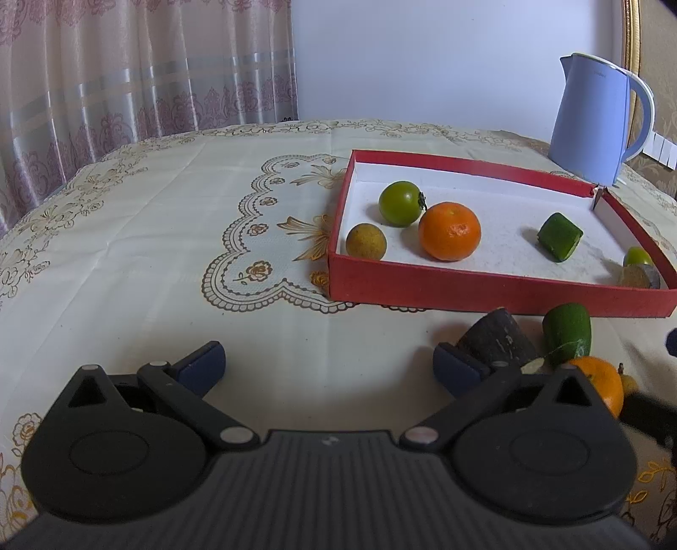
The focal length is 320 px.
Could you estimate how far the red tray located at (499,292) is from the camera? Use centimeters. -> Around 16.1 centimeters
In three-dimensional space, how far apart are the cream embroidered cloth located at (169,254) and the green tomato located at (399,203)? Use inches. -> Around 7.2 inches
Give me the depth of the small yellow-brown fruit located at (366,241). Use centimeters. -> Around 19.8 centimeters
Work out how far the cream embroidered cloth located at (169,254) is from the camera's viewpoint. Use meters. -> Around 0.228 meters
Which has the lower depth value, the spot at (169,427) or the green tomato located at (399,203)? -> The spot at (169,427)
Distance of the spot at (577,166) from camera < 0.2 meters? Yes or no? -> No
